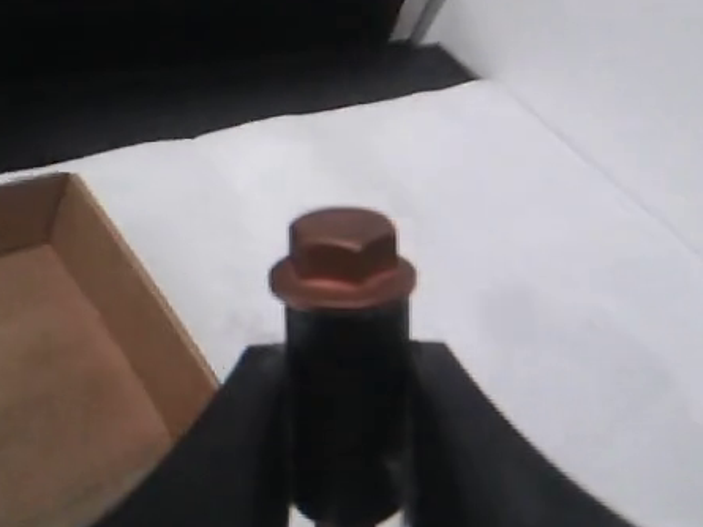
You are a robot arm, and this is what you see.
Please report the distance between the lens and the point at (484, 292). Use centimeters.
48.4
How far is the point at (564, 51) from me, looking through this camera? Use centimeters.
64.4
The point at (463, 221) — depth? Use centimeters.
51.7
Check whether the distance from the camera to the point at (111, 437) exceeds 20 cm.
yes
